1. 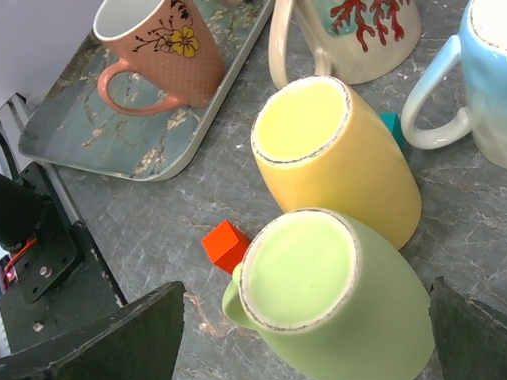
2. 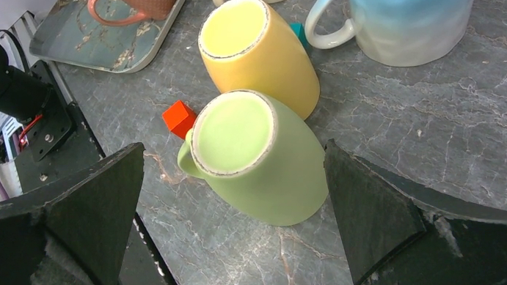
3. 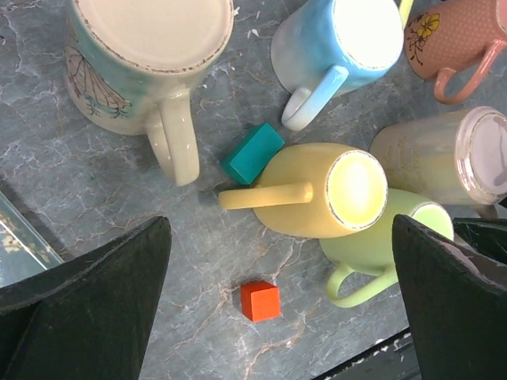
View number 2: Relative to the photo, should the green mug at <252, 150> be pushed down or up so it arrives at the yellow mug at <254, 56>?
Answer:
up
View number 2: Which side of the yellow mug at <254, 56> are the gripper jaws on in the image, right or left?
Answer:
left
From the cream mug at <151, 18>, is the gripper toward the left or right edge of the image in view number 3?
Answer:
right
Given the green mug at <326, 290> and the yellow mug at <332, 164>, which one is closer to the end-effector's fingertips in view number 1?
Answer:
the green mug
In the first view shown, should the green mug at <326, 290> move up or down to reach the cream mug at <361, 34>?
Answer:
up
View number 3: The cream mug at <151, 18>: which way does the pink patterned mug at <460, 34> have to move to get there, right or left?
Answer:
left
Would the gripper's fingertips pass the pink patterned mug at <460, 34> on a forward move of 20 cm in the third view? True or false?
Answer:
false
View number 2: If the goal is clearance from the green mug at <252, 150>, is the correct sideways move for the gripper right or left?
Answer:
left
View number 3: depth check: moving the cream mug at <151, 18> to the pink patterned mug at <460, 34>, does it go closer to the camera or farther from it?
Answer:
farther
